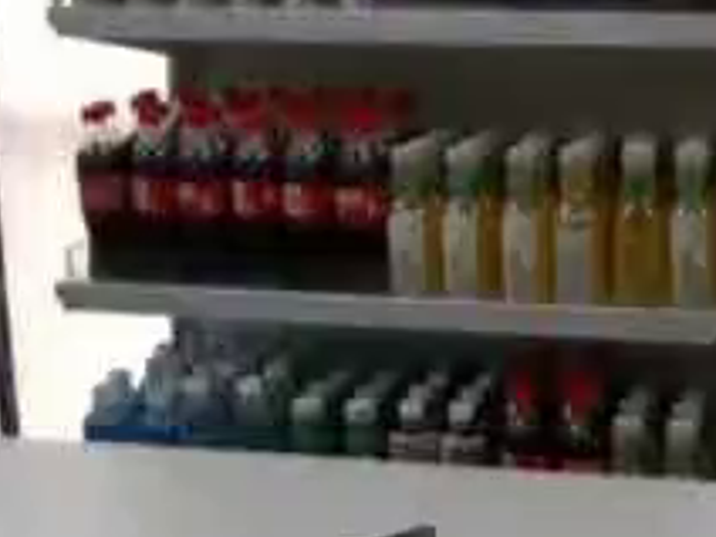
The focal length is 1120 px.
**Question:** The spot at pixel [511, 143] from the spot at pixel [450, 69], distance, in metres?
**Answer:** 0.26 m

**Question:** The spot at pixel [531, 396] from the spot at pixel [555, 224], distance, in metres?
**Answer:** 0.25 m

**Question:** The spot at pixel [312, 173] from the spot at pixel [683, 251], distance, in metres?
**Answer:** 0.49 m

